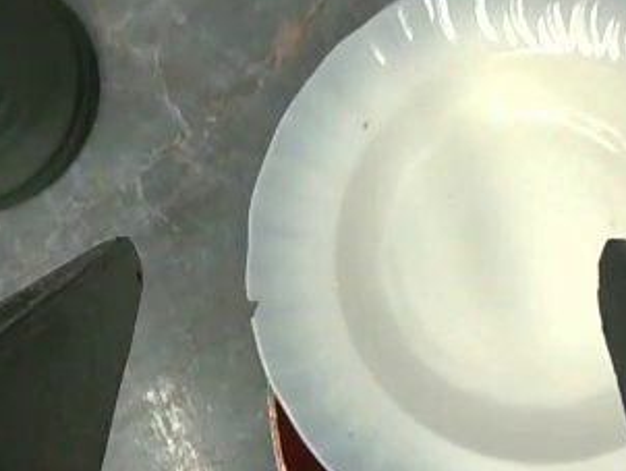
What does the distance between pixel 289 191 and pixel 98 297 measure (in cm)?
16.4

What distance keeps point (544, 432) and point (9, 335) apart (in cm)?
23.0

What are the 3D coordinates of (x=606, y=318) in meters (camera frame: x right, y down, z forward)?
(0.052, 0.015, 0.143)

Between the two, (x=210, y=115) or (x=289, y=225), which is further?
(x=210, y=115)

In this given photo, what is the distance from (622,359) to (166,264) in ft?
0.86

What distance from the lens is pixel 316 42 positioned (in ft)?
1.18

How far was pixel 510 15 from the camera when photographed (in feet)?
0.95

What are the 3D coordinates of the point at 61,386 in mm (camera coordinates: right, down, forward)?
(-35, 21, 119)

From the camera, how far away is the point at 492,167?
0.31 m

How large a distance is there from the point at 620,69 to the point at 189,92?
18.8cm

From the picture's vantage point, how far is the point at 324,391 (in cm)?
29.0

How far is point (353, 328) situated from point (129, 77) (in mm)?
164

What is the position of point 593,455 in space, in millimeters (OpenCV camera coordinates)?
(99, 77, 286)

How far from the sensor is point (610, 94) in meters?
0.29

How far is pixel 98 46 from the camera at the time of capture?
1.234 ft

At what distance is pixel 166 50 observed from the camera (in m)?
0.37

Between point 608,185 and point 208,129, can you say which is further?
point 208,129

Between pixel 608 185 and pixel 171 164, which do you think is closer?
pixel 608 185

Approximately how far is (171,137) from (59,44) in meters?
0.06

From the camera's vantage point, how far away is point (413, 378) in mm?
295

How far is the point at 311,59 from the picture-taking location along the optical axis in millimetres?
361
